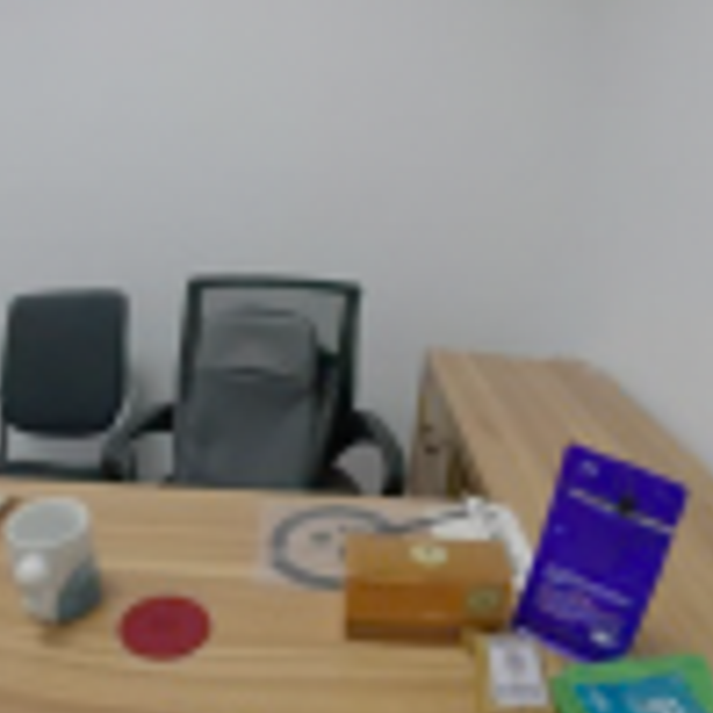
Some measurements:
Q: What distance separates the purple box @ x=608, y=543 from the camera? (Unit: m) Roughly is fine.
A: 0.5 metres
Q: Looking at this photo, what's the depth of the point at x=543, y=270? (Unit: m) Roughly is fine.
A: 1.9 metres
Q: what depth is the white cup @ x=61, y=565 at
(Unit: m) Roughly is fine.
A: 0.5 metres
Q: How far does the camera sit from the point at x=658, y=378? (Unit: m) Roughly is fine.
A: 1.3 metres
Q: How far into the scene is the cardboard box @ x=435, y=579, counting from the camera? (Unit: m) Roughly is fine.
A: 0.5 metres
Q: Compare the point at x=61, y=399 with the point at x=486, y=320: which one is closer to the camera?
A: the point at x=61, y=399
Q: For this photo, is the point at x=385, y=54 or the point at x=198, y=457 closer to the camera?
A: the point at x=198, y=457
Q: Give me the direct distance from the white cup @ x=61, y=565 to the cardboard box @ x=435, y=579. (Unit: m) Roughly is fine.
A: 0.3 metres
